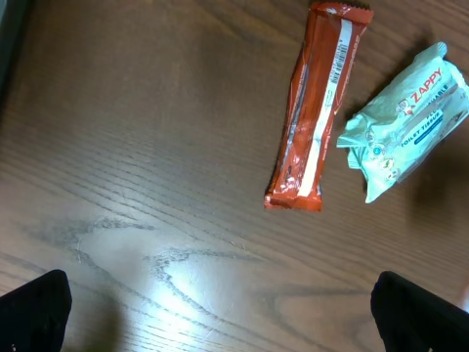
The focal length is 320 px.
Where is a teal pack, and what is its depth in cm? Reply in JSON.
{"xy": [425, 103], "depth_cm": 25.3}
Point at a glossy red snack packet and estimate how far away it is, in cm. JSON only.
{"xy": [338, 20], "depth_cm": 25.3}
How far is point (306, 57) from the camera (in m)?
0.258
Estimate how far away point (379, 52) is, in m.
0.277
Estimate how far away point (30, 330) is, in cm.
8.0
